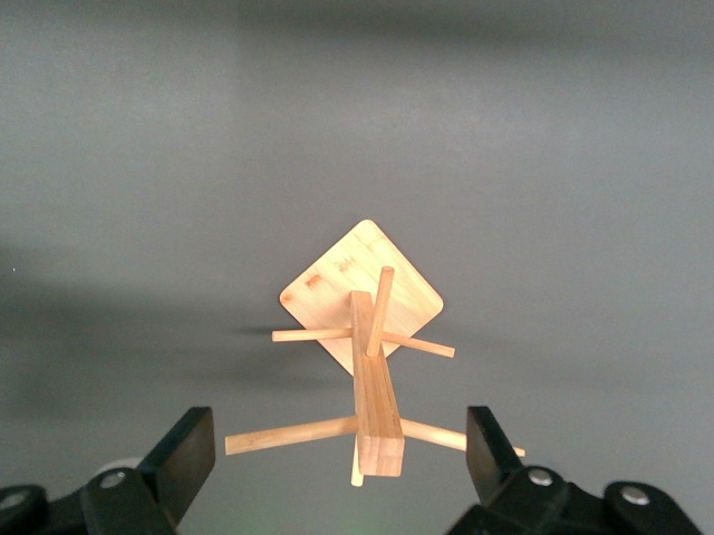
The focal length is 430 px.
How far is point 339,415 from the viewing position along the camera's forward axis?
0.613 metres

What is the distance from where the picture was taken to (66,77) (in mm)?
513

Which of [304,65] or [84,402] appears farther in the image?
[84,402]

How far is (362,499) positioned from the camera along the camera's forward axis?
0.642 metres

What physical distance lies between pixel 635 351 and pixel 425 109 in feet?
1.477

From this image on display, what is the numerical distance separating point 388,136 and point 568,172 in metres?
0.238

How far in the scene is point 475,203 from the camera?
56.1 centimetres

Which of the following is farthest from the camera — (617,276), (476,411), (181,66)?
(617,276)

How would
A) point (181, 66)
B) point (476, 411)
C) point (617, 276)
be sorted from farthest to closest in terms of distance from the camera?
1. point (617, 276)
2. point (181, 66)
3. point (476, 411)

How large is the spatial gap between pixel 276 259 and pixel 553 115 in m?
0.400

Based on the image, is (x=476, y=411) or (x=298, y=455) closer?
(x=476, y=411)

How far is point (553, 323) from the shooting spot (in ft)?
1.961

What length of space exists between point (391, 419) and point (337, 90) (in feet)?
1.345

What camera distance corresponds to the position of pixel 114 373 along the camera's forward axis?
588 mm

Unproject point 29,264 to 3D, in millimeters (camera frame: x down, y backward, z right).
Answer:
(-6, -555, -430)

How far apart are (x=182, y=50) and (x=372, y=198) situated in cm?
28.9

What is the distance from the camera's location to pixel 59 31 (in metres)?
0.504

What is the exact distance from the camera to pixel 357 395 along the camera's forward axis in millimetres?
303

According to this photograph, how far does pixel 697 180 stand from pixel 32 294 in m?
0.890

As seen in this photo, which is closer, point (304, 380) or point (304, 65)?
point (304, 65)

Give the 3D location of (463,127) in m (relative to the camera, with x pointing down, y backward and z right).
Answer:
(-0.178, -0.542, 0.130)

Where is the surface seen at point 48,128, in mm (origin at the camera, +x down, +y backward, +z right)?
(-172, -524, -382)

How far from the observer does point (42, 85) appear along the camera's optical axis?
514 millimetres
